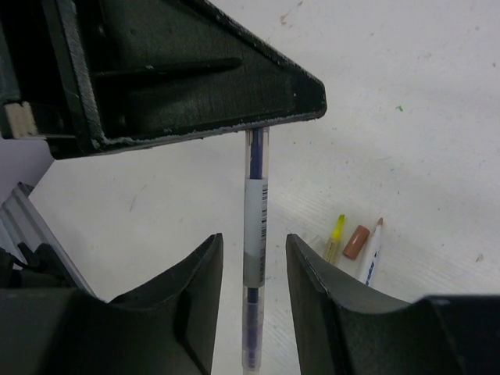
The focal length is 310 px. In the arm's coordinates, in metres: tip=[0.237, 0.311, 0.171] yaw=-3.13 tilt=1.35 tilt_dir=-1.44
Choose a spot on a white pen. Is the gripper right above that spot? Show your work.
White pen: at (373, 246)
Spot straight below the gripper: (332, 280)
Gap right in the image ≈ 0.040 m
Gap up in the image ≈ 0.025 m
Image right, in the arm's axes = (cos(yaw), sin(yaw)) = (cos(-3.13), sin(-3.13)) = (-1.000, -0.012)
Image up, in the arm's axes = (-sin(yaw), cos(yaw)) = (0.012, -1.000)
Move = gap right × image right + gap up × image up = 0.040 × (-1.000, -0.012) + 0.025 × (0.012, -1.000) = (-0.040, -0.025) m
New position = tip + move = (0.237, 0.311) + (-0.040, -0.025) = (0.197, 0.286) m
Length of the move = √((-0.040)² + (-0.025)²) = 0.047 m
Lined up (within 0.02 m)? 0.047 ≥ 0.02, so no
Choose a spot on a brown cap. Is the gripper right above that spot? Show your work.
Brown cap: at (353, 248)
Spot straight below the gripper: (332, 280)
Gap right in the image ≈ 0.023 m
Gap up in the image ≈ 0.025 m
Image right, in the arm's axes = (cos(yaw), sin(yaw)) = (cos(-3.13), sin(-3.13)) = (-1.000, -0.012)
Image up, in the arm's axes = (-sin(yaw), cos(yaw)) = (0.012, -1.000)
Move = gap right × image right + gap up × image up = 0.023 × (-1.000, -0.012) + 0.025 × (0.012, -1.000) = (-0.023, -0.025) m
New position = tip + move = (0.237, 0.311) + (-0.023, -0.025) = (0.214, 0.286) m
Length of the move = √((-0.023)² + (-0.025)²) = 0.034 m
Lined up (within 0.02 m)? 0.034 ≥ 0.02, so no
